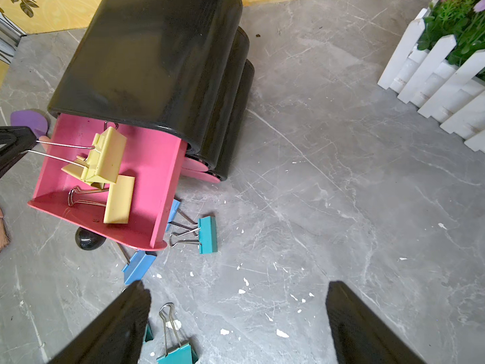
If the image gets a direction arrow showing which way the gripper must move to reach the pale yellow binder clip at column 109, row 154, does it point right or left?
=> Left.
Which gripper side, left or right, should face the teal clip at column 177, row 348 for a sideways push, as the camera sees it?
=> Left.
